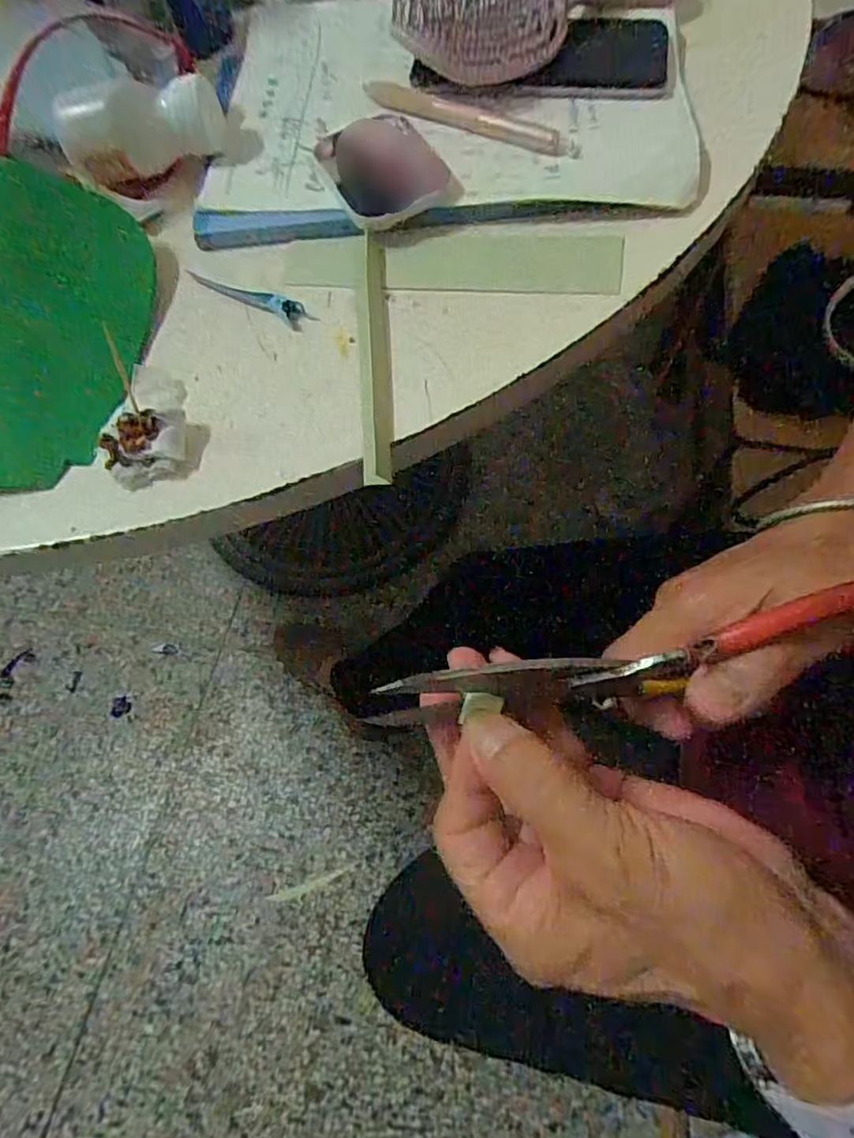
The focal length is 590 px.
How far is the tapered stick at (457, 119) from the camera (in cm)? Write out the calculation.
Opposite edges: (364, 88), (577, 149)
True span ≈ 13.8 cm
Span in the image = sqrt((577 - 364)^2 + (149 - 88)^2) = 222 px
Distance from the camera = focal length * true span / span in the image = 590 * 13.8 / 222 = 36.7 cm
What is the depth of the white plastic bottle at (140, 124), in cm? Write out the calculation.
Opposite edges: (61, 149), (220, 104)
True span ≈ 10.3 cm
Span in the image = sqrt((220 - 61)^2 + (149 - 104)^2) = 165 px
Distance from the camera = focal length * true span / span in the image = 590 * 10.3 / 165 = 36.8 cm
